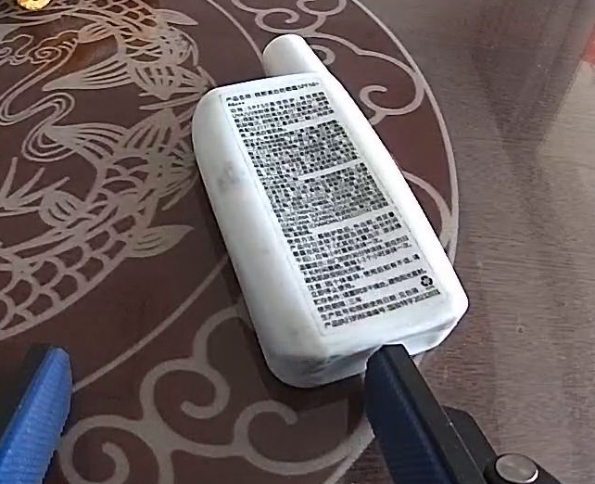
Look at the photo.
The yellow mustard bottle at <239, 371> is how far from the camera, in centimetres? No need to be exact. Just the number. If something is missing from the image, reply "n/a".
n/a
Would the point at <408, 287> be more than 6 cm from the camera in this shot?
Yep.
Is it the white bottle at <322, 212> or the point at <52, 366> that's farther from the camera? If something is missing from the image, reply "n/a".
white bottle at <322, 212>
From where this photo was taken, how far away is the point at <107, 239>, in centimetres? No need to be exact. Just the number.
14
